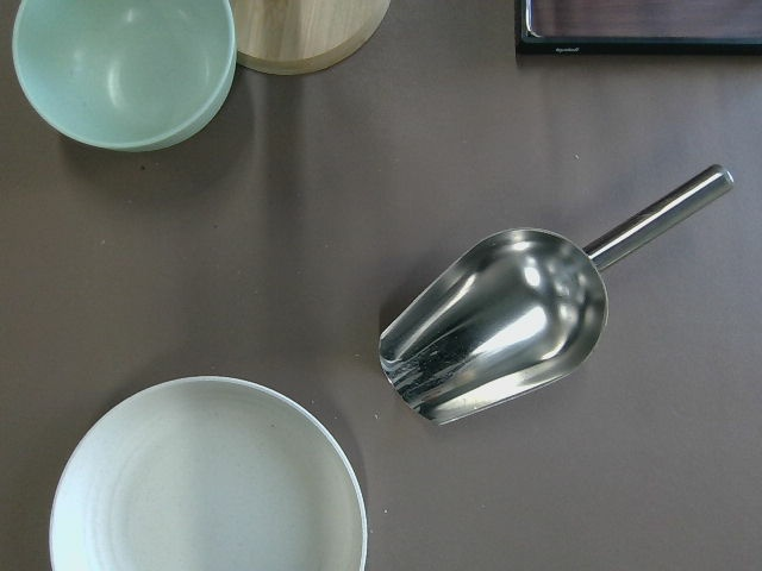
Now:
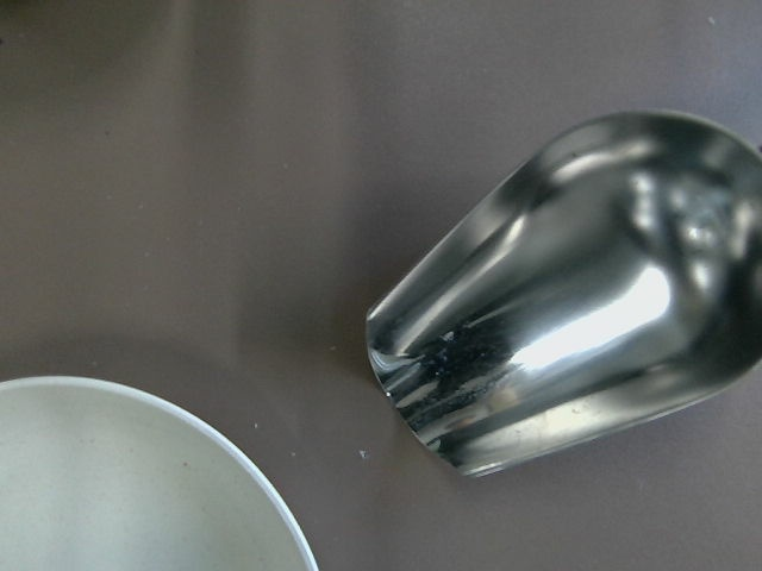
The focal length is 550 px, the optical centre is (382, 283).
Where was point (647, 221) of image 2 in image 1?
[535, 281]
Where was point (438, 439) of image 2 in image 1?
[419, 405]
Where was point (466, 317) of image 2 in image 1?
[435, 334]
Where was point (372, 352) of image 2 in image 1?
[381, 357]
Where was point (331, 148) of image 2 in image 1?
[354, 234]
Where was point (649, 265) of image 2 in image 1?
[537, 304]
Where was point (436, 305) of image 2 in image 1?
[419, 329]
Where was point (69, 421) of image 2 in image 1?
[203, 402]
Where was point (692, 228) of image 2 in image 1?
[558, 284]
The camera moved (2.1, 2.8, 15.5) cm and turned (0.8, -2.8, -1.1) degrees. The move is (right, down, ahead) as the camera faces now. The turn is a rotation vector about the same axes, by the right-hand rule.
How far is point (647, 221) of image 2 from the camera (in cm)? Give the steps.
In image 1: (535, 281)
Lens distortion: small
Without the rotation = (535, 281) rotated by (-0.8, 2.8, 1.1) degrees = (564, 292)
Parallax in x = 564 - 647 = -83 px
Pixels from centre = 564 - 382 = 182 px
Depth = (focal length * move right - pixels from centre * move ahead) / parallax = (550 * 2.1 - 182 * 15.5) / (-83) = (1155 - 2821) / (-83) = -1666 / (-83) = 20.1 cm
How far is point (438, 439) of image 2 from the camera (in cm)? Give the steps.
In image 1: (419, 405)
Lens distortion: small
Without the rotation = (419, 405) rotated by (-0.8, 2.8, 1.1) degrees = (444, 415)
Parallax in y = 415 - 439 = -24 px
Pixels from centre = 415 - 283 = 132 px
Depth = (focal length * move down - pixels from centre * move ahead) / parallax = (550 * 2.8 - 132 * 15.5) / (-24) = (1540 - 2046) / (-24) = -506 / (-24) = 21.1 cm
